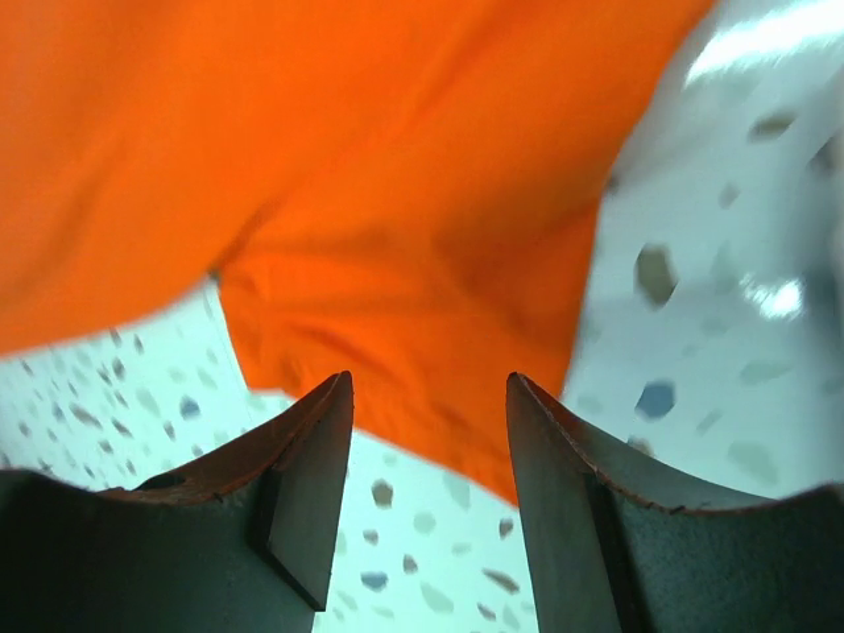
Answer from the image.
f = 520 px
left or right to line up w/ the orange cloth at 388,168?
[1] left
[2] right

[1]

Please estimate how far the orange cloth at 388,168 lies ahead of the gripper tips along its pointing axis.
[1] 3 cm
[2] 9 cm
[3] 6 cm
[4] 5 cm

[2]

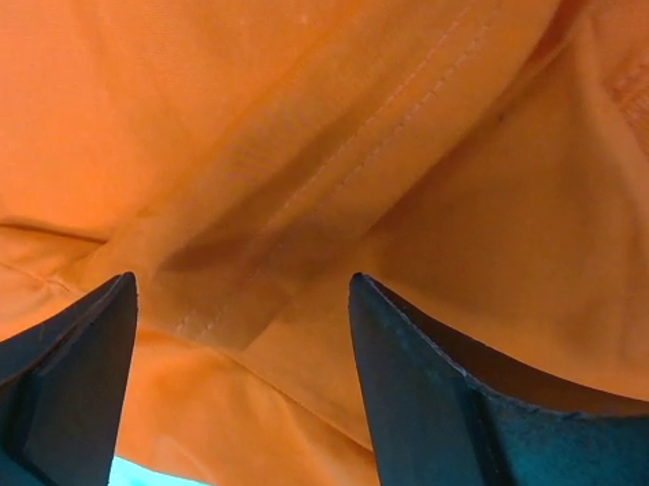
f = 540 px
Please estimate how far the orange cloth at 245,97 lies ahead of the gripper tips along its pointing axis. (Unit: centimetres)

5 cm

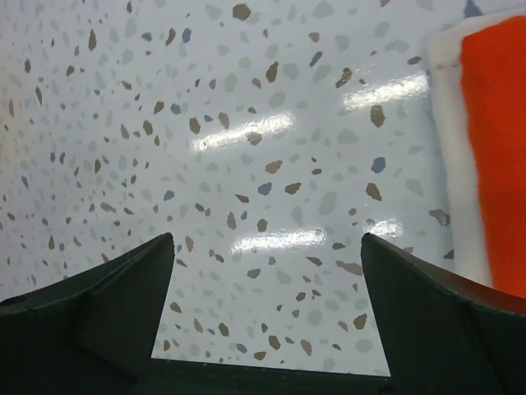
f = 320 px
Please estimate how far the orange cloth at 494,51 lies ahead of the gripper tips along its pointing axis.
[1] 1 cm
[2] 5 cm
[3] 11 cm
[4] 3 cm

[3]

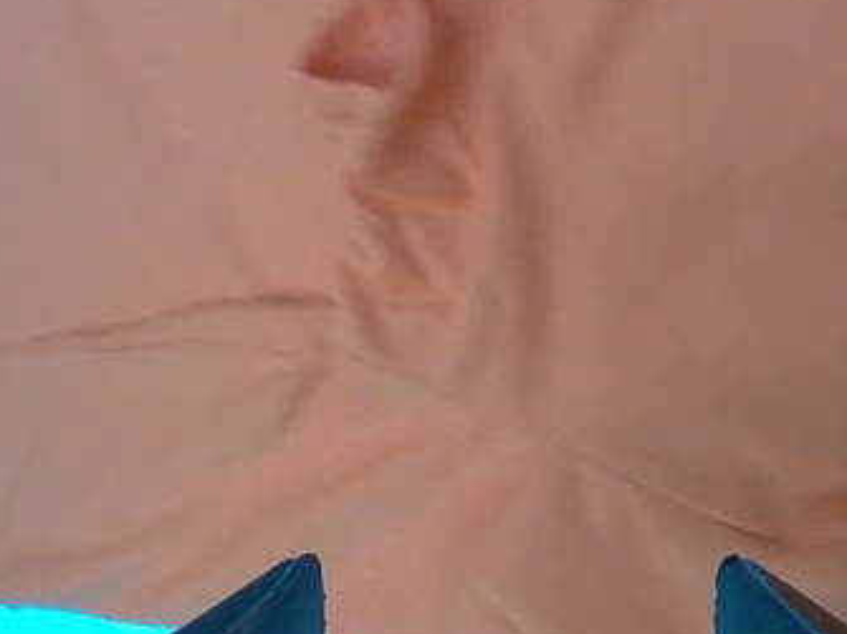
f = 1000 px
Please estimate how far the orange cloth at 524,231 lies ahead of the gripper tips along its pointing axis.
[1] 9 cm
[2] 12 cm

[2]

